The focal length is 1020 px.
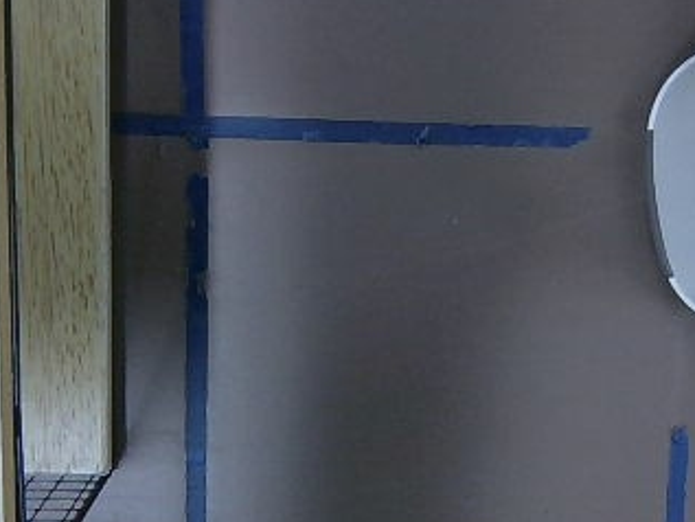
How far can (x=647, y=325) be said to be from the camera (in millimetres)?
493

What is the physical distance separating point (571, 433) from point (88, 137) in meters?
0.267

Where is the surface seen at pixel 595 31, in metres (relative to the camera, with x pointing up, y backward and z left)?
(0.108, -0.478, -0.117)

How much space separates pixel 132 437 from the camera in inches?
19.18

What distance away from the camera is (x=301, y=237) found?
482mm

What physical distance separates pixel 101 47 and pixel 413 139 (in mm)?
143

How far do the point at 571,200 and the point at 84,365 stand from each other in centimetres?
23.9

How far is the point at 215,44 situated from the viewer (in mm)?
471

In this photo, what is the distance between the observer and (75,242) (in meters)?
0.462

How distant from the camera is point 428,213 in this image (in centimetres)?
48.3

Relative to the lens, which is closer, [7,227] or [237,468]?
[7,227]

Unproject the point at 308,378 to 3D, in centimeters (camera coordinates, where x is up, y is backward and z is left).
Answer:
(-5.6, -48.9, 1.9)

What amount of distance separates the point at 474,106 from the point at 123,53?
161mm

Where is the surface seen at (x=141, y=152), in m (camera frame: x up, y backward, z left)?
(0.049, -0.474, 0.093)

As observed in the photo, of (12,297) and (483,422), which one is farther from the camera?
(483,422)

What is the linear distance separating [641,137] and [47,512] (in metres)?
0.330

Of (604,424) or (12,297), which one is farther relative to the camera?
(604,424)

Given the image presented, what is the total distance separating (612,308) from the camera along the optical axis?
1.613 feet

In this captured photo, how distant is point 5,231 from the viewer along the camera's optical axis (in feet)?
0.978

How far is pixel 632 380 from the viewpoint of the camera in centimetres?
49.6

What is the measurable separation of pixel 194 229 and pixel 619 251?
20.4cm
